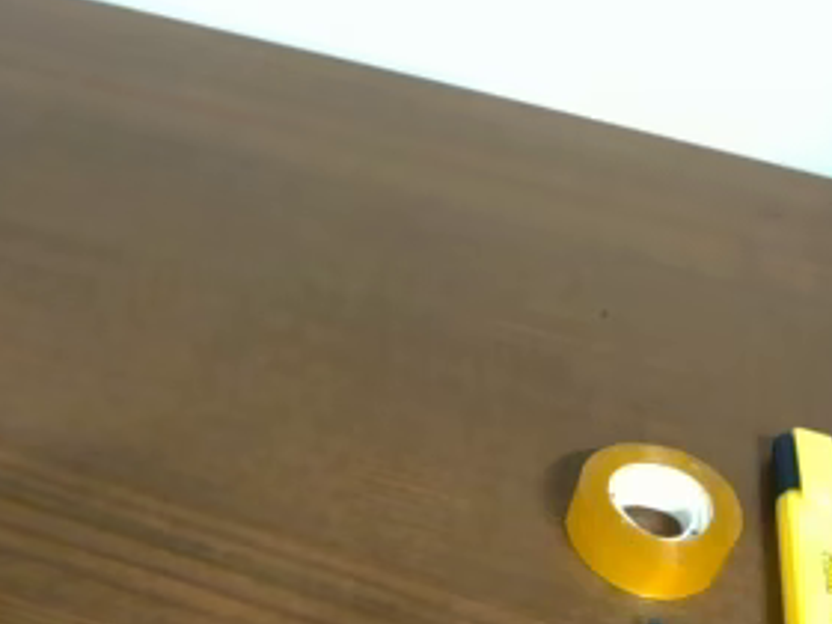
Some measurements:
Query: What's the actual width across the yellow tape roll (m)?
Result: It's about 0.053 m across.
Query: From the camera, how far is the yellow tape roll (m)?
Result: 0.332 m from the camera.
